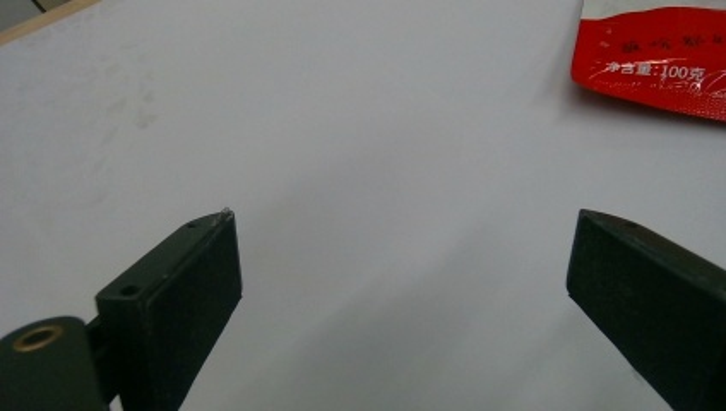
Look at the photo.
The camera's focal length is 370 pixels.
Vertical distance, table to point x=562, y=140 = 0.0 centimeters.
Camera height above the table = 13.9 centimeters.
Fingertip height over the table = 3.9 centimeters.
